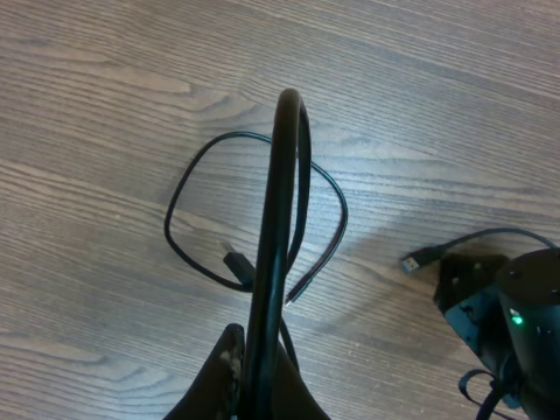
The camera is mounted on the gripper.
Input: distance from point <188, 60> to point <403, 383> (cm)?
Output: 39.2 cm
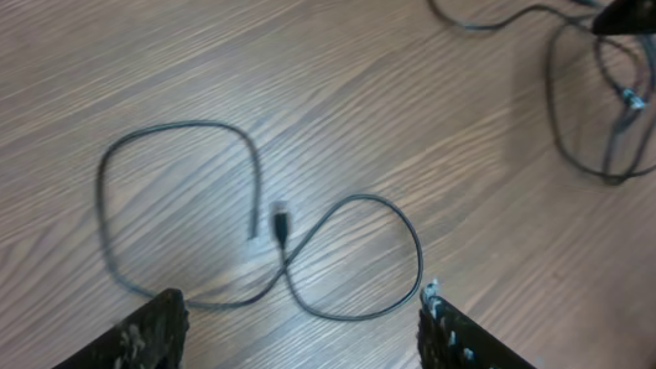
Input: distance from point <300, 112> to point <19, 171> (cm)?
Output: 28.1 cm
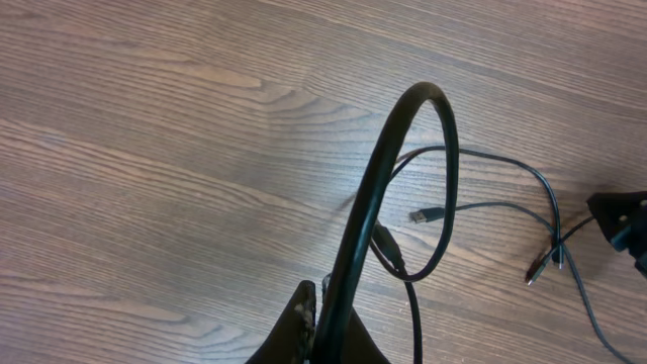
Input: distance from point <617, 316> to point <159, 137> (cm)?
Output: 58.8 cm
